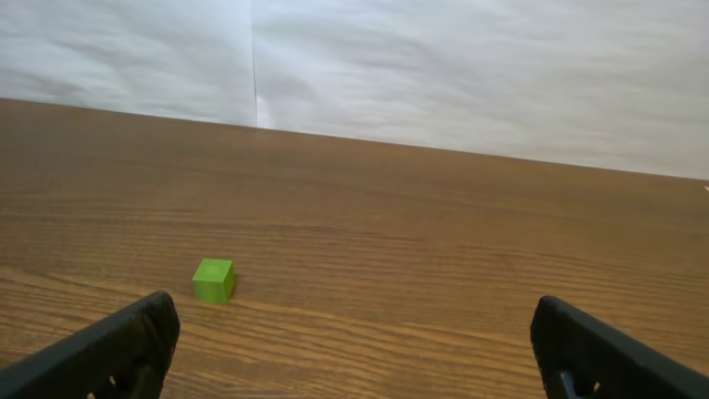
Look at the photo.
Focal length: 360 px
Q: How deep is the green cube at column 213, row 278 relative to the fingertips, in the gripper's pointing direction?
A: 0.164 metres
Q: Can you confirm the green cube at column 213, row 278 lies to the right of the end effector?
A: no
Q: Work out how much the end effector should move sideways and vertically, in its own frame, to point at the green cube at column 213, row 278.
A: left 0.121 metres / down 0.127 metres
